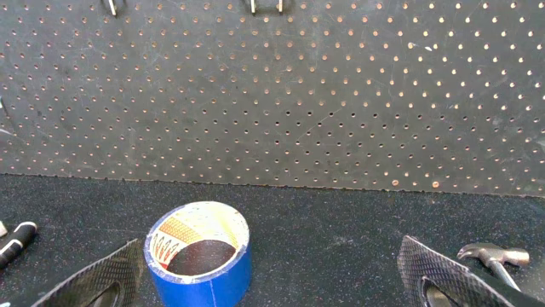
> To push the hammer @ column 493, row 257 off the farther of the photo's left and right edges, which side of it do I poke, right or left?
right
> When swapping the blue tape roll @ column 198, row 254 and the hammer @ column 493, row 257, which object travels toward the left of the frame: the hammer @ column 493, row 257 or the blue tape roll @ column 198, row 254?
the hammer
